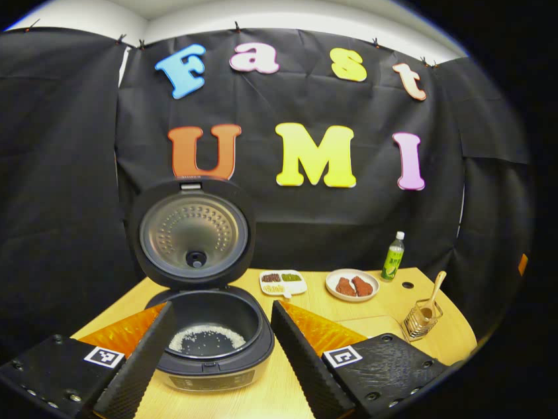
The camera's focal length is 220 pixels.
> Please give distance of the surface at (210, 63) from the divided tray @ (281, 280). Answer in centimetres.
Around 106.4 centimeters
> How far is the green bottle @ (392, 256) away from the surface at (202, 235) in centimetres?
Around 59.4 centimeters
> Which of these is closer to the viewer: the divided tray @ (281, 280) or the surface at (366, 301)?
The surface at (366, 301)
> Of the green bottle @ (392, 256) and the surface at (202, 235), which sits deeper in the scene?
The green bottle @ (392, 256)
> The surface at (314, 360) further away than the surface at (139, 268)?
No
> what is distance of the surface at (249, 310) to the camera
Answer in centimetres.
Around 33.5 centimeters
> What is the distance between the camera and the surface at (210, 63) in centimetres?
Around 71.7 centimeters
